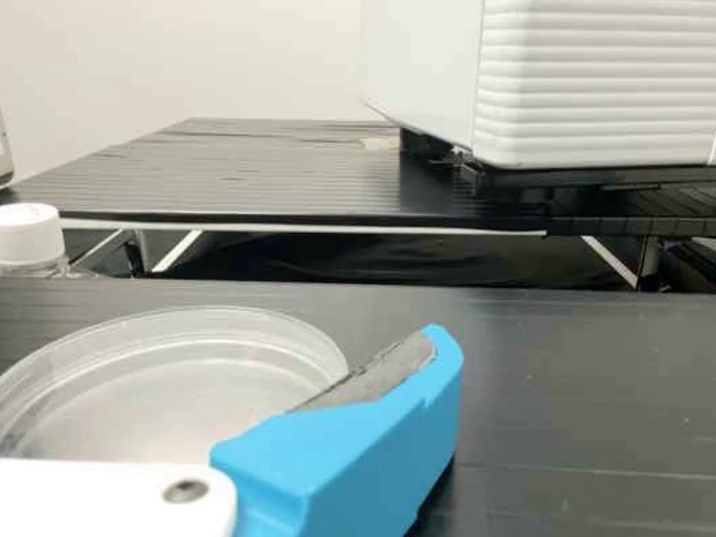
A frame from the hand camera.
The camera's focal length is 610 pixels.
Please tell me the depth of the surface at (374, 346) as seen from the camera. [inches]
Around 8 inches.

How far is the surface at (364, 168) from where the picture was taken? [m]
Around 0.56 meters.

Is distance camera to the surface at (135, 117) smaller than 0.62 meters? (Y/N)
N.

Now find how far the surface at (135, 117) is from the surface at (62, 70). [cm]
Around 14 centimeters.

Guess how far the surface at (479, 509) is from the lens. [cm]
Around 14 centimeters.

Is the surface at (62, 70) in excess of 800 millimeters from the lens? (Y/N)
Y.

